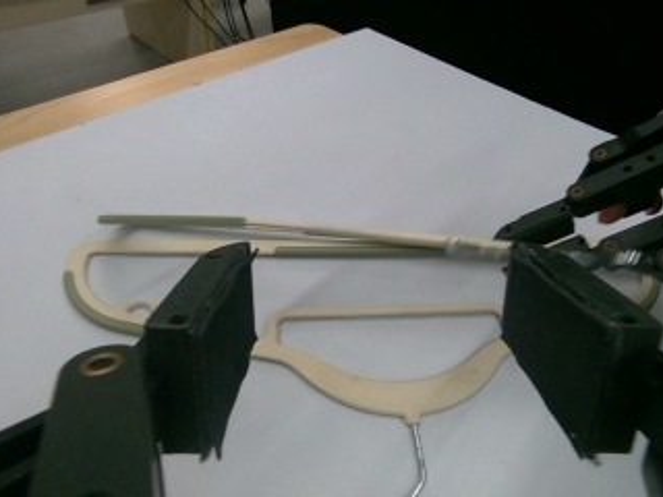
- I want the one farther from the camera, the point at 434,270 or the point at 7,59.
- the point at 7,59
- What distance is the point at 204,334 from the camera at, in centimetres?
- 7.2 centimeters
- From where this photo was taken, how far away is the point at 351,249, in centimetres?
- 31.8 centimeters
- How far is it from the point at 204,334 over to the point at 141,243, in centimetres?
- 26.3 centimeters
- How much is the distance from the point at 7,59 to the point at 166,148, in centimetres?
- 182.3 centimeters
